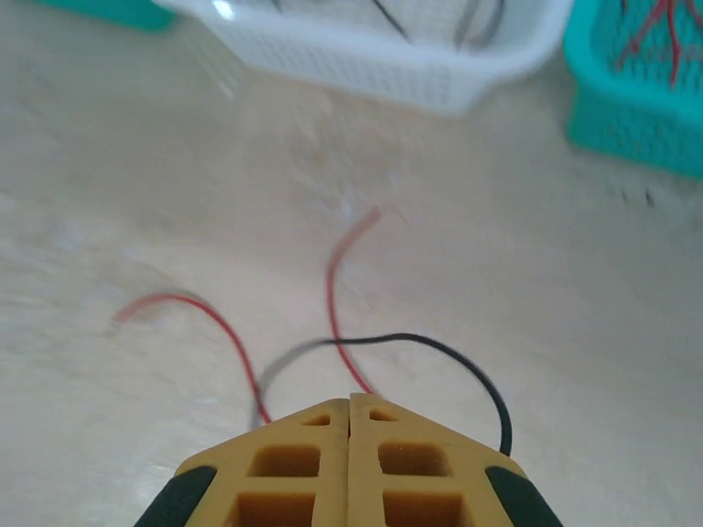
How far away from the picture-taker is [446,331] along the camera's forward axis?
294 mm

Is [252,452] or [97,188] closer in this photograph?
[252,452]

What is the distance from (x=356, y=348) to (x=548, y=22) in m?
0.224

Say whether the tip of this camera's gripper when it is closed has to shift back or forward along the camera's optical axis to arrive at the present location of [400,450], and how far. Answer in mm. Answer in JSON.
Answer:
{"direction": "back", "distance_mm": 21}

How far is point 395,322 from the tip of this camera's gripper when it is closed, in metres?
0.208

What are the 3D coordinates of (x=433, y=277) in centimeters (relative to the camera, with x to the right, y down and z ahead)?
(5.9, 1.1, 30.5)

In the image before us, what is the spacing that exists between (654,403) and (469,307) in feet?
0.416

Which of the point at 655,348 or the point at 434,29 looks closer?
the point at 655,348

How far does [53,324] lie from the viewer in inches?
12.67

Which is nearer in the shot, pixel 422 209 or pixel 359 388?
pixel 359 388

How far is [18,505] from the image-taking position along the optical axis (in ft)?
0.951

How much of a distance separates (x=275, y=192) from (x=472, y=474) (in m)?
0.294

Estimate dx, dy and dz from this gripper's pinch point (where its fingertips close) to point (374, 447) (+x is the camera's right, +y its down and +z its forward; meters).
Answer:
(0.003, -0.004, -0.024)

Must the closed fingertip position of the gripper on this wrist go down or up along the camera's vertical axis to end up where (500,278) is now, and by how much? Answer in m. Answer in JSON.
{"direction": "up", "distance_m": 0.022}

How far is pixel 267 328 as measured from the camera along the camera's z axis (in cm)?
30.6

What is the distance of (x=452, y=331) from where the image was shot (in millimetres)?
294

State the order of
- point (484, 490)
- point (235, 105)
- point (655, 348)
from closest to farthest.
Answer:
point (484, 490), point (655, 348), point (235, 105)

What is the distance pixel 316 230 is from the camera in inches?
12.70

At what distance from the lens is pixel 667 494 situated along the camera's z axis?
10.12 inches

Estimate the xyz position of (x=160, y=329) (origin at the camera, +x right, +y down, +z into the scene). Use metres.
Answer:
(-0.137, 0.050, 0.313)

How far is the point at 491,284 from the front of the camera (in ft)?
0.984

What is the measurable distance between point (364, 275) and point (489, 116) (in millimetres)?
158

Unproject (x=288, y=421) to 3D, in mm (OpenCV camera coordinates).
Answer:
(-11, 30, 80)

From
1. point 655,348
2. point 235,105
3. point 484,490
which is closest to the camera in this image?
point 484,490

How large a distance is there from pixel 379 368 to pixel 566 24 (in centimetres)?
22.9

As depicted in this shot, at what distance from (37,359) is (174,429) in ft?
0.393

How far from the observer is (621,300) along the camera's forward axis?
0.948 ft
